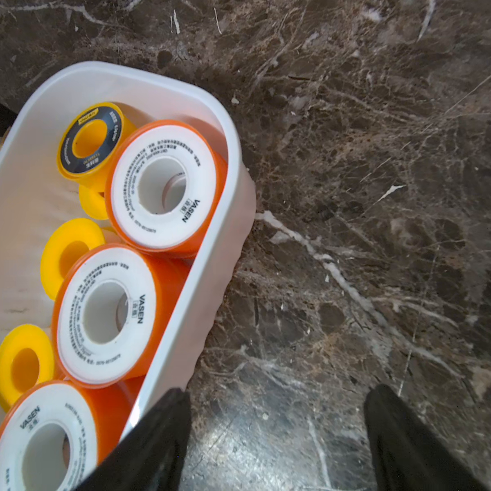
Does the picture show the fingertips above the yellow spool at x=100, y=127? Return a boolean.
False
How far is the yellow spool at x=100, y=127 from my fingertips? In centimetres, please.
19.8 centimetres
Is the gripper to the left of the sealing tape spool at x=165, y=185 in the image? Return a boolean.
False
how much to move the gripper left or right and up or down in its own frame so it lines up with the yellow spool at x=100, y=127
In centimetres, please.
Left 12.3 centimetres, up 7.1 centimetres
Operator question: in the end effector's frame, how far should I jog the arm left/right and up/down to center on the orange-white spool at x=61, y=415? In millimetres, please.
Left 118 millimetres, down 57 millimetres
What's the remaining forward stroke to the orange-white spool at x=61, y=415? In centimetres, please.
3.1 centimetres
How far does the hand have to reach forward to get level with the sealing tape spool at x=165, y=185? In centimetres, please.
10.0 centimetres
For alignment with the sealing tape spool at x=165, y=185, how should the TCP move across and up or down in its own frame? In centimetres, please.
Left 6.9 centimetres, up 4.3 centimetres
